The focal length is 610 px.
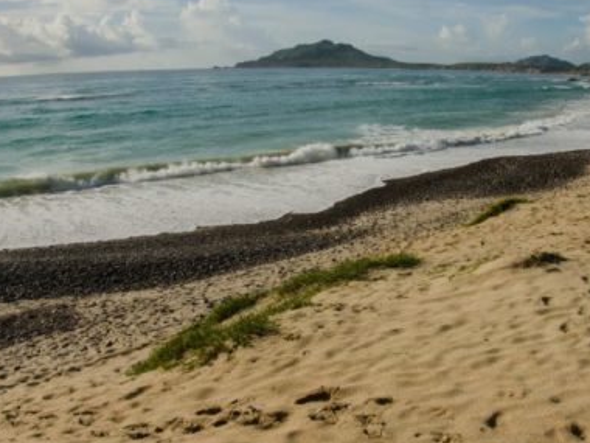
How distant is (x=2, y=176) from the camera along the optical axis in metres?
32.4

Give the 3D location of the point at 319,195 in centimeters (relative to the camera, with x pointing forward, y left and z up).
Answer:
(2566, -106, 113)

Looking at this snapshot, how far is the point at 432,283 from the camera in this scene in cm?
1078

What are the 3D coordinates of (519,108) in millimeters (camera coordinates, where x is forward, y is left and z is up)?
(65167, -25078, 12622)

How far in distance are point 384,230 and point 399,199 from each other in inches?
192

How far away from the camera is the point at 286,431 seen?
6255 mm

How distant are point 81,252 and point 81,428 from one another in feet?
41.2

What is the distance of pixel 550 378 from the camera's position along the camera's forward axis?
6536mm

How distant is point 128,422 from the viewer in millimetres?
7634

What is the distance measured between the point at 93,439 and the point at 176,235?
1404 centimetres

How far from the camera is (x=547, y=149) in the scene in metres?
34.6

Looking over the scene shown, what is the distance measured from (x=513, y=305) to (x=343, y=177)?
20096mm

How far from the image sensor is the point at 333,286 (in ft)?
37.7

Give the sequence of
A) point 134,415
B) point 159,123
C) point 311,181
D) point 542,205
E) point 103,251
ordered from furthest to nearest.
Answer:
point 159,123
point 311,181
point 103,251
point 542,205
point 134,415

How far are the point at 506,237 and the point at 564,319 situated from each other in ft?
18.2

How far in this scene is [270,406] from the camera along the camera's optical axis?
23.0 ft

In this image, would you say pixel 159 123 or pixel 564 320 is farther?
pixel 159 123

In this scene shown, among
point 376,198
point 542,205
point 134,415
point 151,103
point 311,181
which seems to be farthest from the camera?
point 151,103

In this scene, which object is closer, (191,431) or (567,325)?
(191,431)

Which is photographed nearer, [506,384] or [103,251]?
[506,384]

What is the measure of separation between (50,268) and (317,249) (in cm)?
740

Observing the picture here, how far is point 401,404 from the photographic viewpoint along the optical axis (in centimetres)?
643

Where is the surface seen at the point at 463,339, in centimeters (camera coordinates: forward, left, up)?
(798, -223, -155)
